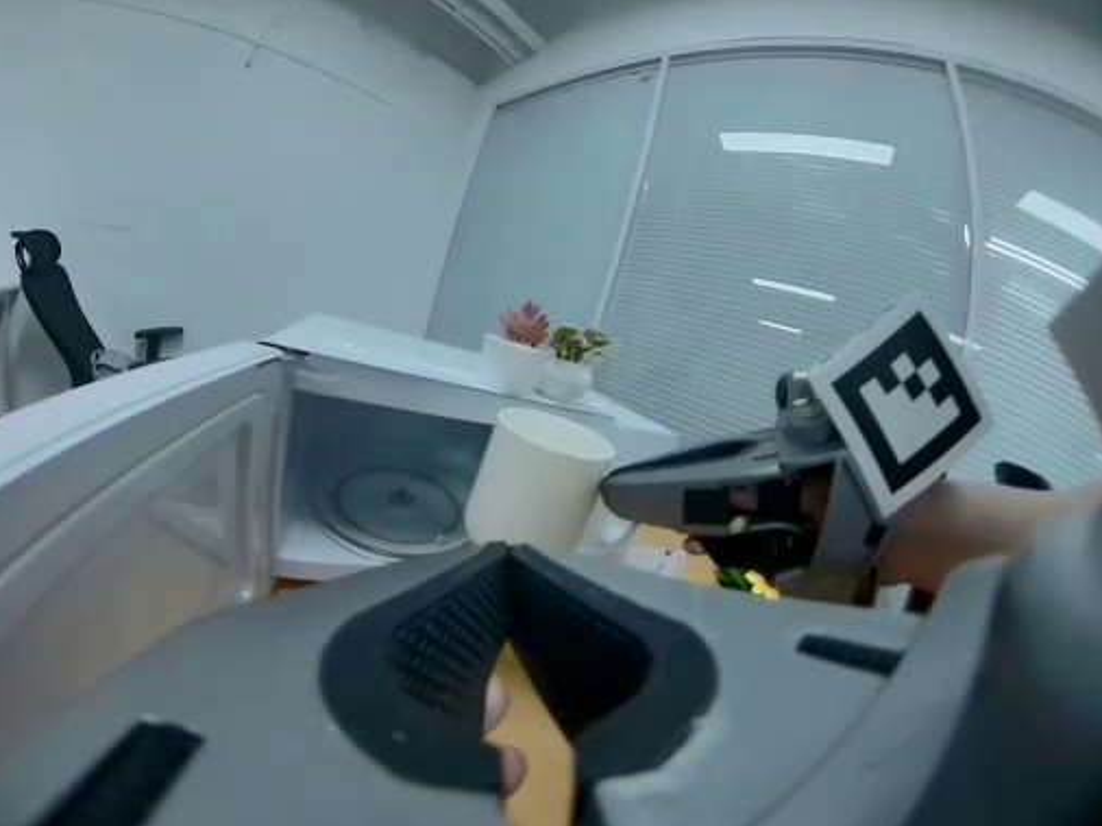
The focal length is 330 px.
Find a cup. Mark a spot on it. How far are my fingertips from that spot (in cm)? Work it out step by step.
Where the fingertips would meet: at (533, 530), depth ≈ 11.0 cm
Cup: at (536, 491), depth ≈ 18.2 cm
Forward = object depth - fingertip depth = 18.2 - 11.0 = 7.2 cm
Right of the fingertips ≈ 0.7 cm
Down from the fingertips ≈ 1.1 cm
Straight-line distance = sqrt(forward^2 + right^2 + down^2) = sqrt(7.2^2 + 0.7^2 + 1.1^2) = 7.3 cm
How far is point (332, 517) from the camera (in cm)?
34.2
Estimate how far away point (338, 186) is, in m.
1.464
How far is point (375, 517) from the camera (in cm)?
37.7
